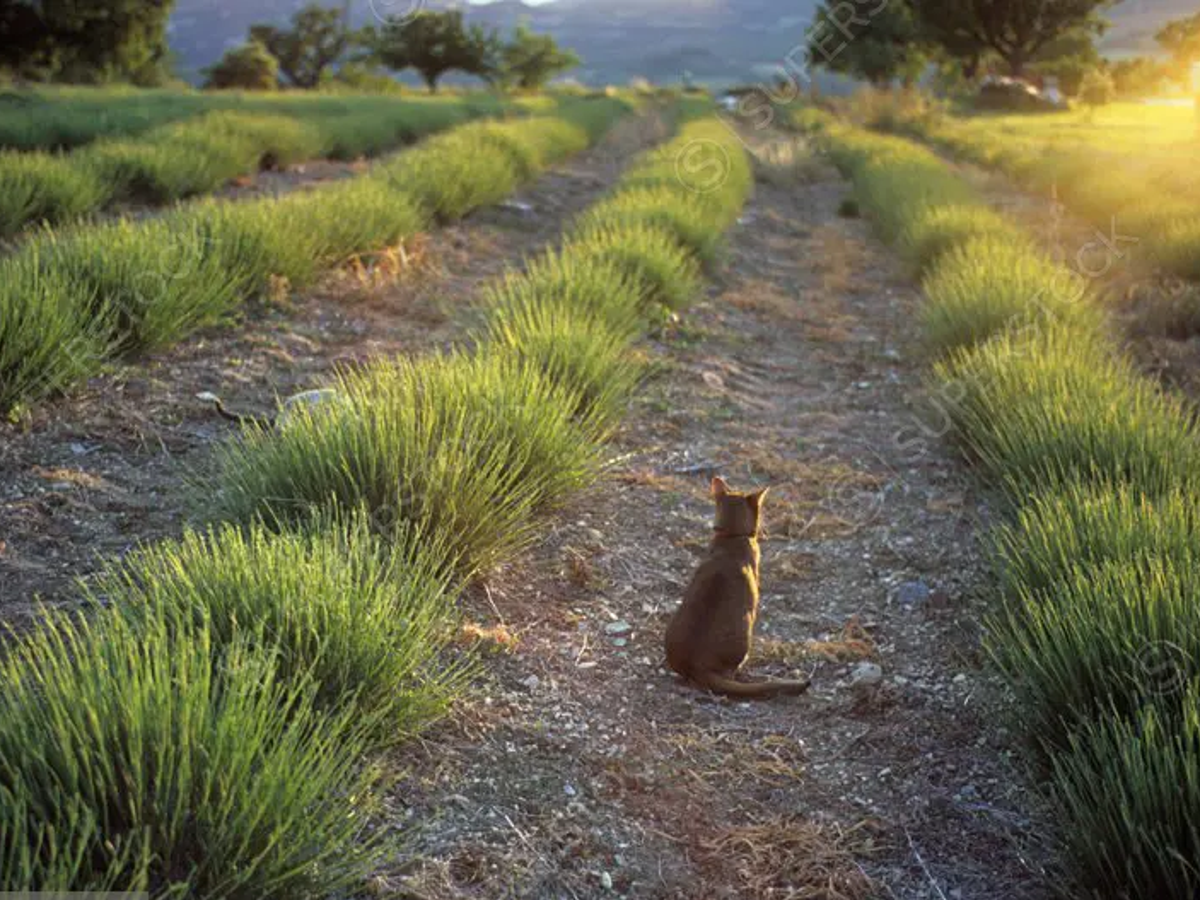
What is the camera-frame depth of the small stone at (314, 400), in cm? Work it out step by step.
Opposite edges: (280, 409), (340, 392)
True span parallel to the image plane ≈ 25.6 cm
Span in the image = √((340 - 280)² + (409 - 392)²) = 62 px
Focal length ≈ 1090 px
Depth = focal length · true span / span in the image = 1090 · 25.6 / 62 = 450.1 cm
